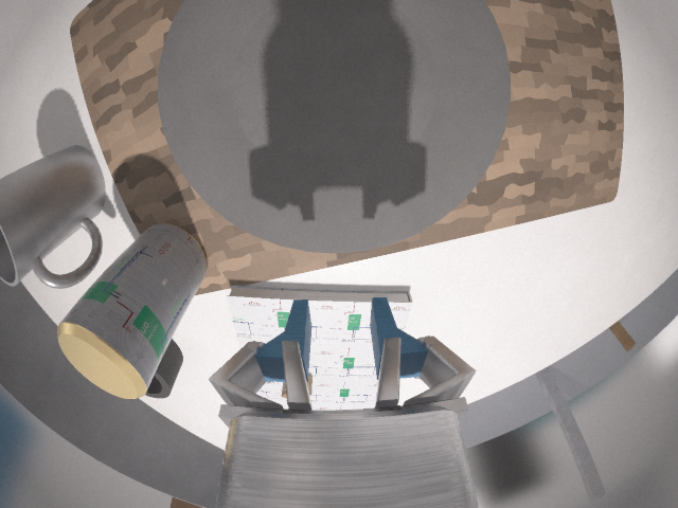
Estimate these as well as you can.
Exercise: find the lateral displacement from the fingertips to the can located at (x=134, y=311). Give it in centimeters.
Probably 11.3 centimeters to the left.
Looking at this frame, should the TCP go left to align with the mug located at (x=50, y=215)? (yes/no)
Yes.
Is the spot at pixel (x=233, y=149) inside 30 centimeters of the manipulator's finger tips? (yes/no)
Yes.
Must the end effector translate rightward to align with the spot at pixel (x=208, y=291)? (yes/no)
No.
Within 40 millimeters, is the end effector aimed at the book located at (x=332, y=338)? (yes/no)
No.
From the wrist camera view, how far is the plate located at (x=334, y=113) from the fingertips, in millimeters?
Estimated at 116 millimeters.
